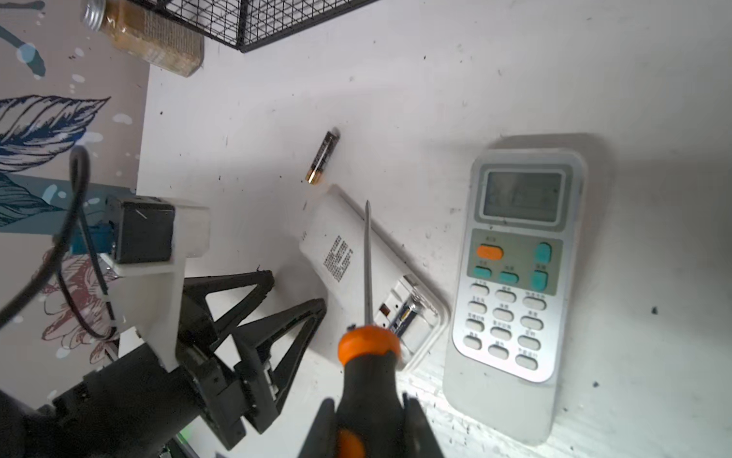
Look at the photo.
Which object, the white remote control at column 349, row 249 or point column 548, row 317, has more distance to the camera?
The white remote control at column 349, row 249 is farther.
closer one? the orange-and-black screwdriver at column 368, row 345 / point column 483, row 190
That would be the orange-and-black screwdriver at column 368, row 345.
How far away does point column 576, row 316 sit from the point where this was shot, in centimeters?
Depth: 15.9 centimeters.
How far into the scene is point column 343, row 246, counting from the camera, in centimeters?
23.4 centimeters, roughly.
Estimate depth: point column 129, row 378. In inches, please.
Approximately 7.5 inches.
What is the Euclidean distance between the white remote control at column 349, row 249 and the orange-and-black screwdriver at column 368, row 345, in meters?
Around 0.137 meters, point to point.
